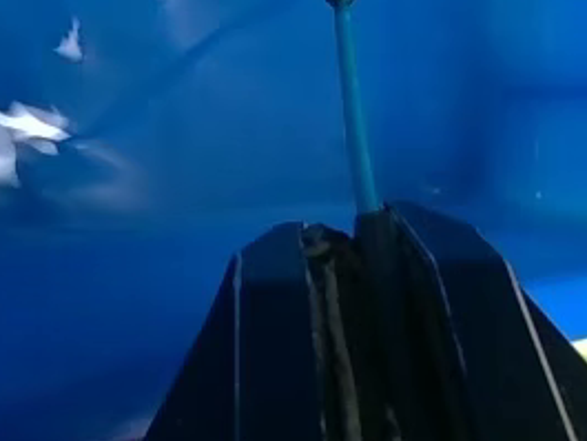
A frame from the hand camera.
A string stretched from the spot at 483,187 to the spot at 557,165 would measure 1.8 cm.
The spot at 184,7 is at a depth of 16.9 cm.
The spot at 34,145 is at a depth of 15.7 cm.
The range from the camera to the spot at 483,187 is 21.4 cm.
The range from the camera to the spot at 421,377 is 6.9 cm.
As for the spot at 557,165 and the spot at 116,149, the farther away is the spot at 557,165.
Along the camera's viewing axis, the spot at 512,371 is 6.5 cm out.
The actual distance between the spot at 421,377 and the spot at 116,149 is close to 10.9 cm.
